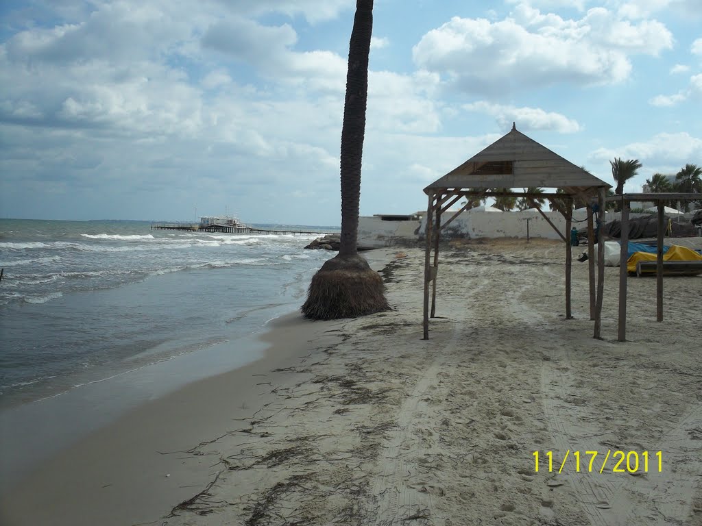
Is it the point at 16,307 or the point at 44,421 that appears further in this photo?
the point at 16,307

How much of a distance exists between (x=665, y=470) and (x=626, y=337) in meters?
4.51

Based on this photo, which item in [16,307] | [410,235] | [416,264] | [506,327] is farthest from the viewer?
[410,235]

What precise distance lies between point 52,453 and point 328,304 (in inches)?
266

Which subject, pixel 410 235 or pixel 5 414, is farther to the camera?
pixel 410 235

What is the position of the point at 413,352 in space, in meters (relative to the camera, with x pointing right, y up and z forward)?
(0.85, -1.22, 7.17)

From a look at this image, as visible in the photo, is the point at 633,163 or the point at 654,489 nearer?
the point at 654,489

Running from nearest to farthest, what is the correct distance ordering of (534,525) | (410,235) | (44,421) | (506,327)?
1. (534,525)
2. (44,421)
3. (506,327)
4. (410,235)

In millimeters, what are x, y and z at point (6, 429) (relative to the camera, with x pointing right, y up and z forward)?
(-3363, -1623, 5129)

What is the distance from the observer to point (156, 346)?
29.0 ft

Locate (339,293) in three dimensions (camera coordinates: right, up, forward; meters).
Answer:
(-0.25, -0.63, 10.91)

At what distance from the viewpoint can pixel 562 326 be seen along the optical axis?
8.77m

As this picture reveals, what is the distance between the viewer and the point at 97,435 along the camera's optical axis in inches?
193

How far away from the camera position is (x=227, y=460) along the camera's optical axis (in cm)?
402

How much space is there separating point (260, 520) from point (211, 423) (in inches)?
78.4

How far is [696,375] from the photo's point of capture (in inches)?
225

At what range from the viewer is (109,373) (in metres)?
7.11

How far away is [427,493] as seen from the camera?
11.2ft

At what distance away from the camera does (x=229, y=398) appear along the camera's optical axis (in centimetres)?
578

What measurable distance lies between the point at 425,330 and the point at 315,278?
389 cm

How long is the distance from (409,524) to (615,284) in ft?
42.3

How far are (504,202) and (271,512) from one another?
138 feet

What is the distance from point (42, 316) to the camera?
1098cm
